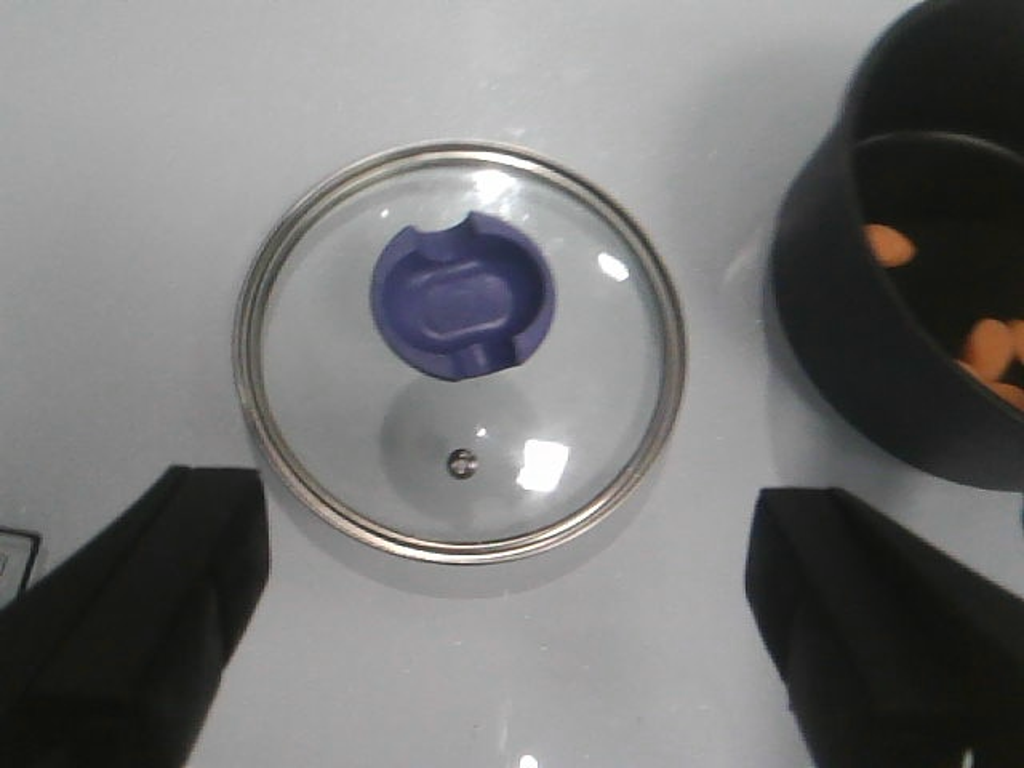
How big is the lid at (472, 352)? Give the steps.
Physical span ≈ 17.0 cm
Edges: (236, 352), (682, 352)
Span in pixels = 682 - 236 = 446 px
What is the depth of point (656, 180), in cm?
33.4
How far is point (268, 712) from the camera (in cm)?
26.6
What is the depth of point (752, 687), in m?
0.276
